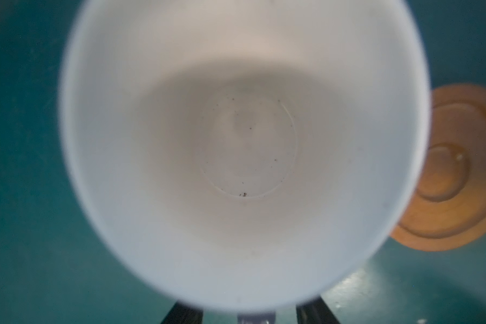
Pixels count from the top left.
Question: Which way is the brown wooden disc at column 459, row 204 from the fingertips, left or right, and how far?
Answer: From here, 15.3 centimeters right.

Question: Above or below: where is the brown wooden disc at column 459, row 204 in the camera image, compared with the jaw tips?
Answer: The brown wooden disc at column 459, row 204 appears above the jaw tips in the camera image.

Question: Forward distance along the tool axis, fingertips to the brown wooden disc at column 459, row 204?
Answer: About 4.6 centimeters along the axis.

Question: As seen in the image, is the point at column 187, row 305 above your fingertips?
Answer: No.

